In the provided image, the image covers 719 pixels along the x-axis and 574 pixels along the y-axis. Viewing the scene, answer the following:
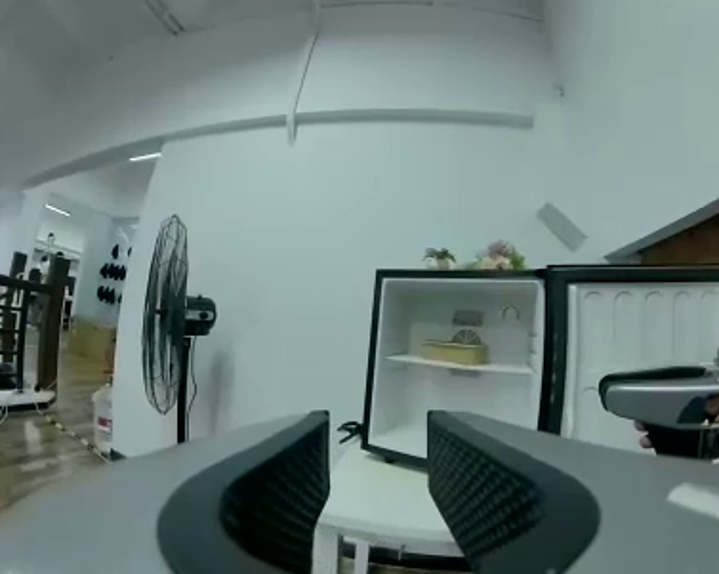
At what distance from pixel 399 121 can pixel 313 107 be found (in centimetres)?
44.6

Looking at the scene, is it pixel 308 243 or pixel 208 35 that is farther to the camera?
pixel 208 35

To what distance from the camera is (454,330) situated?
0.799 meters

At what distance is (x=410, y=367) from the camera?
83.7cm

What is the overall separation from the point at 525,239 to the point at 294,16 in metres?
2.039

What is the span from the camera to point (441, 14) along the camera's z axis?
1.301 metres

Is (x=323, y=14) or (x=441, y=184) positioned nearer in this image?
(x=441, y=184)

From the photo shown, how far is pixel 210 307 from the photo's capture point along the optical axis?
1095mm

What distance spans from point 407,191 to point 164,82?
201.7cm

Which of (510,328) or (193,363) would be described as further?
(193,363)

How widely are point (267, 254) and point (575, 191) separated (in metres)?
1.389

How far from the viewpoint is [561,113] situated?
3.526 ft

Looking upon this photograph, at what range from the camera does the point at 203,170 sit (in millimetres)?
1468

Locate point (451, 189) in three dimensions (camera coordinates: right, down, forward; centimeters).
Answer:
(39.8, -42.8, 118.2)

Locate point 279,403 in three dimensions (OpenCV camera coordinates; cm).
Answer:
(-35.0, 50.4, 119.0)

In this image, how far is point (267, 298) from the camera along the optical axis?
50.14 inches

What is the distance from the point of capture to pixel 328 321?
3.934 feet

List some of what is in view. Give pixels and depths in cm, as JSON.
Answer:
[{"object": "tan container", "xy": [456, 351], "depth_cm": 65.6}]
